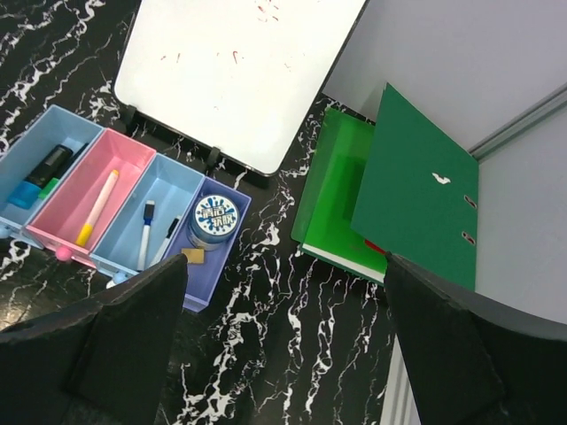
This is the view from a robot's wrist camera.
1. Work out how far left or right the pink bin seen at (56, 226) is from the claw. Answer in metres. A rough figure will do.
0.30 m left
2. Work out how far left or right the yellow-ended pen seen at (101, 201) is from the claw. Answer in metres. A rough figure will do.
0.26 m left
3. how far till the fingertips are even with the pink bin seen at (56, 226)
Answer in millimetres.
203 mm
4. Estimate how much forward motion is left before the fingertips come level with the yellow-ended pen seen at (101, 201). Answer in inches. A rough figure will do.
10 in
